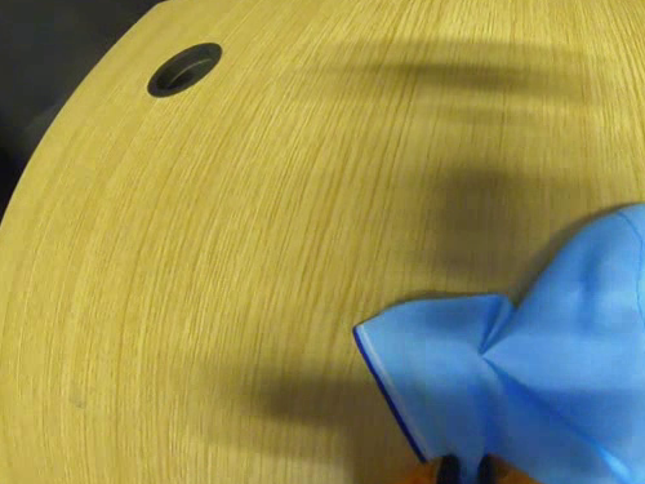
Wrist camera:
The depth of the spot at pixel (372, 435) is 13.3 centimeters.
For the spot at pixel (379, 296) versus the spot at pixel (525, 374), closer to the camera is the spot at pixel (525, 374).
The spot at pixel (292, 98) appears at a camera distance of 20.2 centimeters.
